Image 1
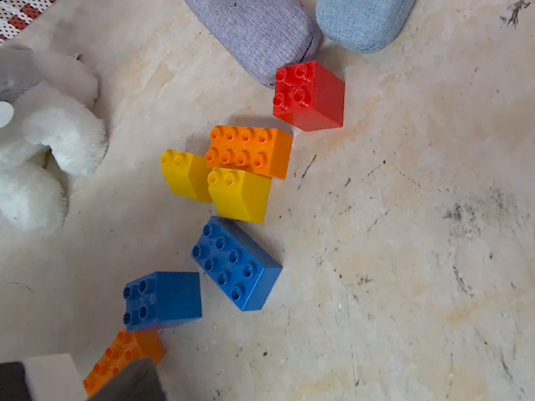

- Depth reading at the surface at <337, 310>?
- About 282 millimetres.
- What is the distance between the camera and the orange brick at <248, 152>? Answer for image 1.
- About 325 millimetres.
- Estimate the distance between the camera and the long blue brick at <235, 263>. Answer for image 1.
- About 312 millimetres.
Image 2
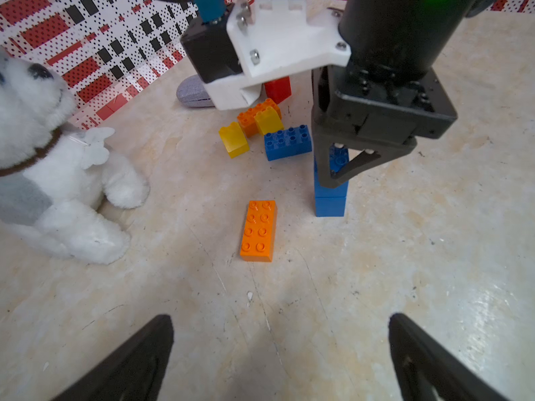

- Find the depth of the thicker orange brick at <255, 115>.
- About 329 millimetres.
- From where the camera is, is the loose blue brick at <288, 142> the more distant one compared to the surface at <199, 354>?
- Yes.
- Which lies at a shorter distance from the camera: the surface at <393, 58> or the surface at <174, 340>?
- The surface at <393, 58>.
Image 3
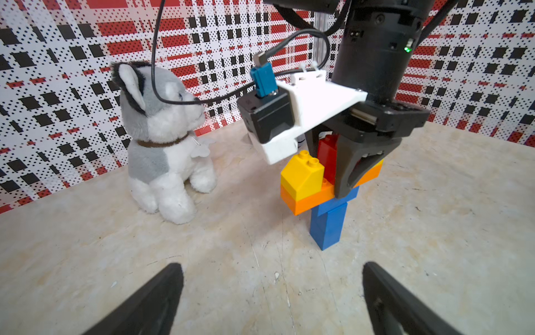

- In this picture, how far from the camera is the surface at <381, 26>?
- About 133 millimetres.
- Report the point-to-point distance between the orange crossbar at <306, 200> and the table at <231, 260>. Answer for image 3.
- About 154 millimetres.
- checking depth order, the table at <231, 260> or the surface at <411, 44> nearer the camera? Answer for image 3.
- The surface at <411, 44>.
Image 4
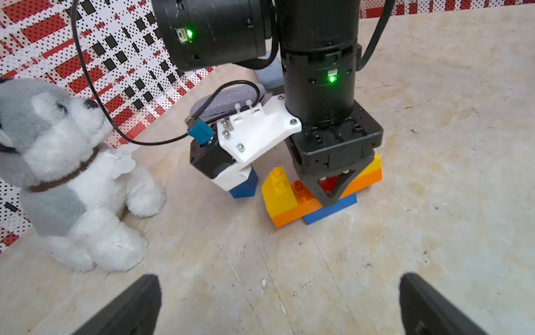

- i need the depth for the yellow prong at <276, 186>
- About 255 millimetres.
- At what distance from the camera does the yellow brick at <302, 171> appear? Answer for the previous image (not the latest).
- About 183 millimetres.
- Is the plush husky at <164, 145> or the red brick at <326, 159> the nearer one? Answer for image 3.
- The red brick.
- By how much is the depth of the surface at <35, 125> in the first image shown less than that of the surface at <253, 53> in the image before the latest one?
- 210 millimetres.
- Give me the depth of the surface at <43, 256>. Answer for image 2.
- About 320 millimetres.
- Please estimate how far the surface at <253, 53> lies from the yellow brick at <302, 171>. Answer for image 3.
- About 594 millimetres.
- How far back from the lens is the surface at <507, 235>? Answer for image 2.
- About 210 millimetres.
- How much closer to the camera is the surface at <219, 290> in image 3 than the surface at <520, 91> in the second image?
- 52 millimetres.
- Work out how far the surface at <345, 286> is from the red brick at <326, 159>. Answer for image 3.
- About 153 millimetres.
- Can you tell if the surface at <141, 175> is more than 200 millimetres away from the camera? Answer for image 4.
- Yes.
